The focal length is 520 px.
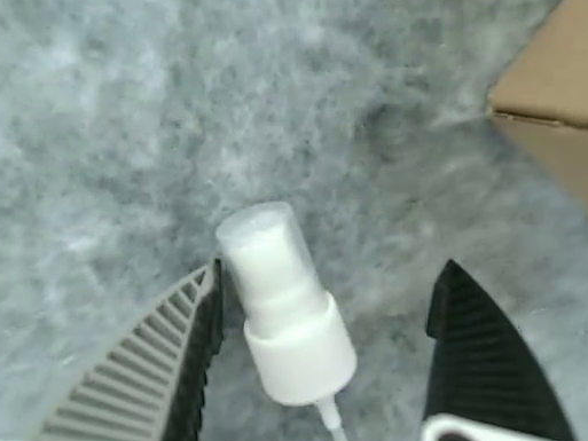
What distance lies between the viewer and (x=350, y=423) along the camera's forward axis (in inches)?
5.75

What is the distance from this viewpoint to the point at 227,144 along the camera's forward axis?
0.12m

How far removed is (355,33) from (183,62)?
3.8cm

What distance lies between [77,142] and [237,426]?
85 mm

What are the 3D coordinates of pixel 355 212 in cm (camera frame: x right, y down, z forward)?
(1.5, -0.2, 12.8)

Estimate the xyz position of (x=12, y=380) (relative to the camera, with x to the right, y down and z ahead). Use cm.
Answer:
(-6.9, 3.9, 12.4)

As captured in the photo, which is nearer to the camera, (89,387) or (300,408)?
(89,387)

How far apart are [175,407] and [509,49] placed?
106 mm

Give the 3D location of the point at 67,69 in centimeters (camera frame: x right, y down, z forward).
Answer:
(-4.7, -3.2, 10.7)

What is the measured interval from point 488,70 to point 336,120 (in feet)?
0.12

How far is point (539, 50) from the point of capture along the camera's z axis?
0.12 meters

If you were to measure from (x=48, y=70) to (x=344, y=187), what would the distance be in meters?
0.07

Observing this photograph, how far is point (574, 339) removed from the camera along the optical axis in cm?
14.9

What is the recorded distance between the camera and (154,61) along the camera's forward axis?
4.34 inches

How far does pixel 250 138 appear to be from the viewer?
4.66 inches

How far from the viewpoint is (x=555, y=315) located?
0.15m

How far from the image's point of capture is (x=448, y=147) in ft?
0.42

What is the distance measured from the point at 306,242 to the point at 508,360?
0.171 ft

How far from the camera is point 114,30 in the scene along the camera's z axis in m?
0.11
